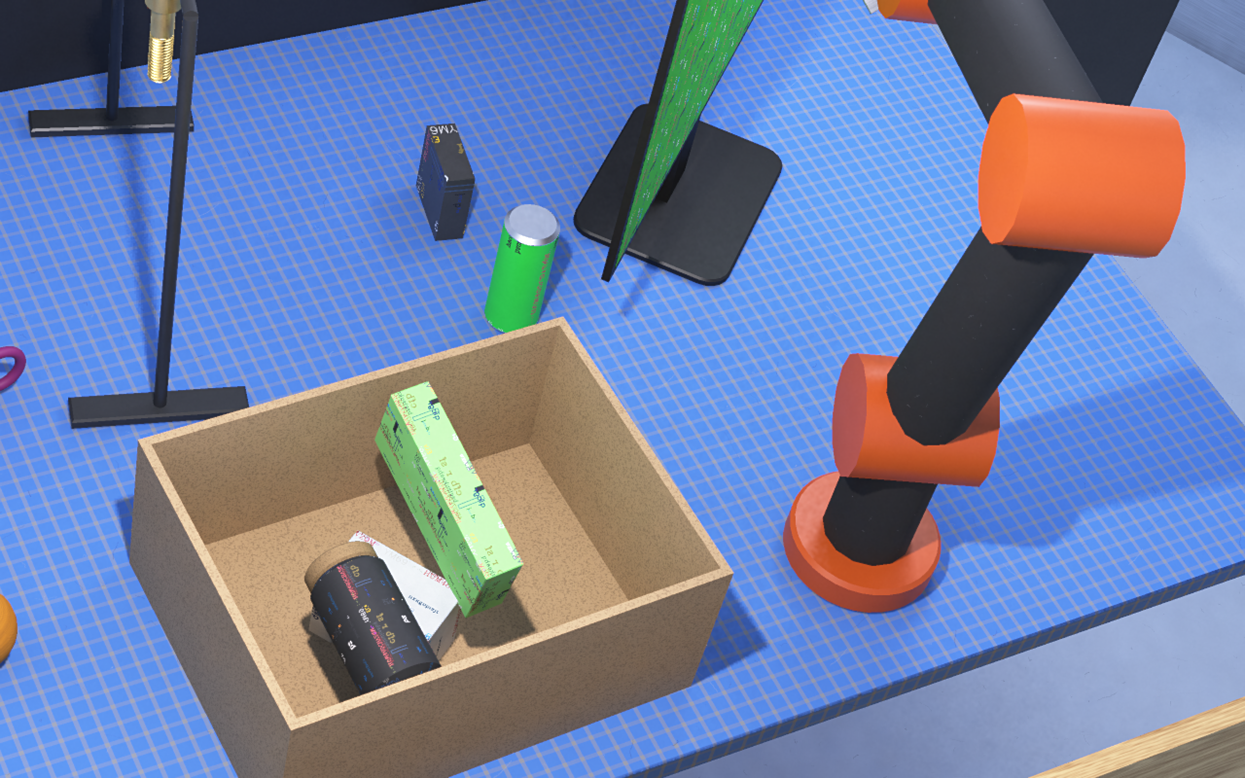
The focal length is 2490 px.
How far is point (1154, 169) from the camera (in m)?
1.78
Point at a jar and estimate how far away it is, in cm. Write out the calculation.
Pixel: (368, 618)
Edges: (330, 636), (403, 598)
Apparent span = sqrt((403 - 330)^2 + (636 - 598)^2) = 82 px
True span ≈ 6.6 cm
Distance = focal length * true span / apparent span = 2490 * 6.6 / 82 = 200.4 cm
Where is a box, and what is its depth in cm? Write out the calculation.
Pixel: (444, 182)
Edges: (434, 240), (455, 125)
Apparent span = sqrt((455 - 434)^2 + (240 - 125)^2) = 117 px
True span ≈ 11.5 cm
Distance = focal length * true span / apparent span = 2490 * 11.5 / 117 = 244.7 cm
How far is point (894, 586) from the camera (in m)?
2.25
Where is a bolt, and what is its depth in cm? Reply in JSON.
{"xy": [161, 38], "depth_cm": 203.5}
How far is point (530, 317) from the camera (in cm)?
239.6
